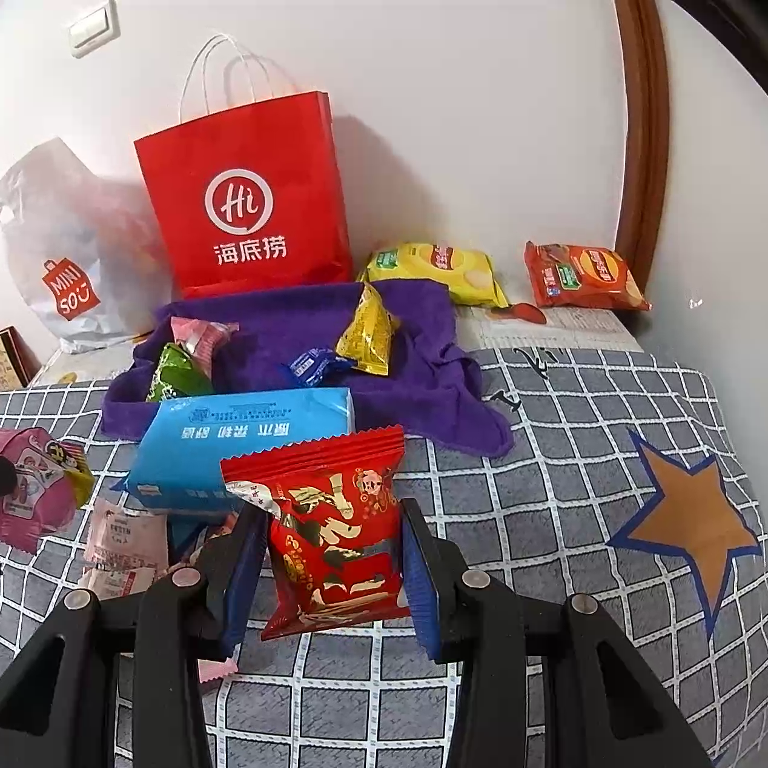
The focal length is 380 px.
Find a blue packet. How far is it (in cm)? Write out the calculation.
Position in the image: (318, 362)
Edges: (291, 378), (338, 355)
Span in the image = sqrt((338 - 291)**2 + (378 - 355)**2) = 52 px
True span ~ 4.9 cm
Depth = focal length * true span / span in the image = 380 * 4.9 / 52 = 35.8 cm
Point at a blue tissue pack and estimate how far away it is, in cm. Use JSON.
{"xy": [174, 474], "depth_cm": 22.8}
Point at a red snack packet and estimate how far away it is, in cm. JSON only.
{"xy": [335, 529], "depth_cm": 9.8}
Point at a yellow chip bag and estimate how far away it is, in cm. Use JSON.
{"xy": [463, 272], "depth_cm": 42.7}
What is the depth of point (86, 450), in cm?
33.1
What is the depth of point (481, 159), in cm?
39.9
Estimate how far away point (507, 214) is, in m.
0.45
